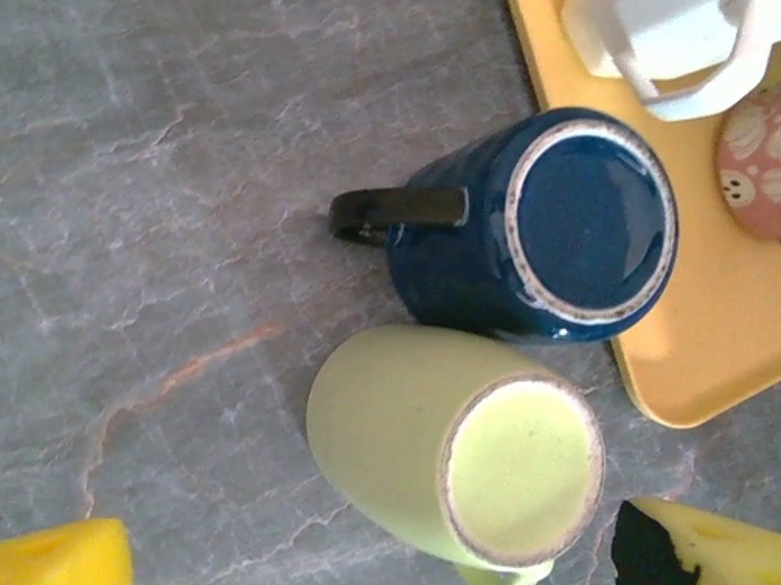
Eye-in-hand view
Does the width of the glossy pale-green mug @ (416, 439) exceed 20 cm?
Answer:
no
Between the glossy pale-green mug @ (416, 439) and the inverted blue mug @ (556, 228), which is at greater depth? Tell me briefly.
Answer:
It's the inverted blue mug.
